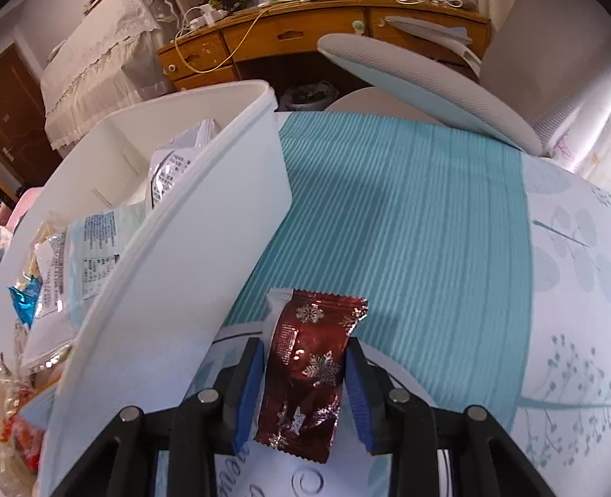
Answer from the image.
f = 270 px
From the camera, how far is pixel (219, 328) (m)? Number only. 0.14
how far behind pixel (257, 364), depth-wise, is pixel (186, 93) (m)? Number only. 0.05
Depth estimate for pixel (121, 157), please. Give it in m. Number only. 0.24
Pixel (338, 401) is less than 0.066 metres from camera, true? no
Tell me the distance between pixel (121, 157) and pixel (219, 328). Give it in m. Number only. 0.24
